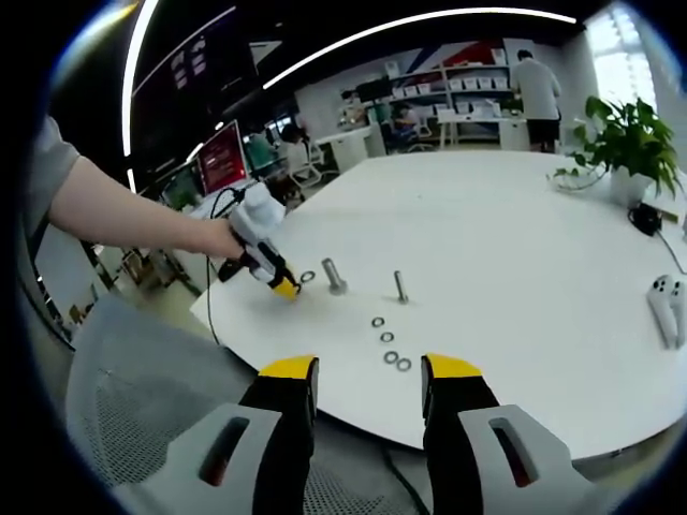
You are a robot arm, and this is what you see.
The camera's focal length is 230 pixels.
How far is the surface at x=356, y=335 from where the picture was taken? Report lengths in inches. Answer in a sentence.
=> Measured from the camera, the surface at x=356, y=335 is 12.5 in away.
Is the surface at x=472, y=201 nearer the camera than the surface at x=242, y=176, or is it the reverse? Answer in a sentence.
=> When the surface at x=472, y=201 and the surface at x=242, y=176 are compared by distance to the camera, the closer is the surface at x=472, y=201.
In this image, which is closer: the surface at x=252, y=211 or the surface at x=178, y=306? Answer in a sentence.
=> Between the surface at x=178, y=306 and the surface at x=252, y=211, the nearer to the camera turns out to be the surface at x=252, y=211.
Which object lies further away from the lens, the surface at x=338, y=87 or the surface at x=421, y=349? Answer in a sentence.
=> Out of the surface at x=338, y=87 and the surface at x=421, y=349, the one further from the camera is the surface at x=338, y=87.
